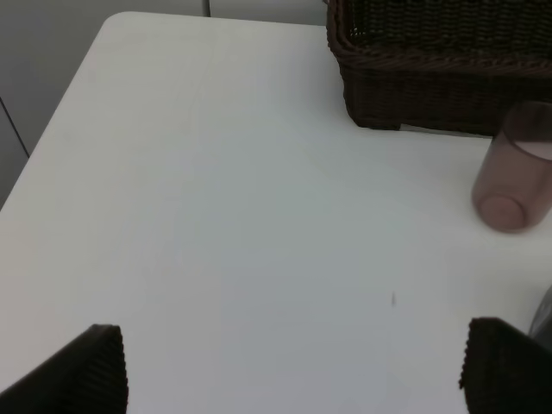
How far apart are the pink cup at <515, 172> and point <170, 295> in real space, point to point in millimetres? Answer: 284 mm
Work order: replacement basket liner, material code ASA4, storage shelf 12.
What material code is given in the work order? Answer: The material code is ASA4.
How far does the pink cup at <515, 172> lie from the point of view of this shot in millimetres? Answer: The pink cup at <515, 172> sits about 405 mm away.
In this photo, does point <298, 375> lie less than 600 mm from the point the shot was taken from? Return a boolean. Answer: True
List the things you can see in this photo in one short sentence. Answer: There is a white table with a dark woven basket, a translucent pinkish cup, part of a dark grey object at the right edge, and two black gripper fingers.
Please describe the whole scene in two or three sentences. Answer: The camera looks down at a white tabletop that is mostly empty. A dark brown woven basket sits at the top right, with a translucent pinkish cup in front of it near the right edge. Two black gripper fingers show in the bottom corners, and part of a dark grey object is visible at the right edge.
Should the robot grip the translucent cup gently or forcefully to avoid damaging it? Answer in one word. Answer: Gently
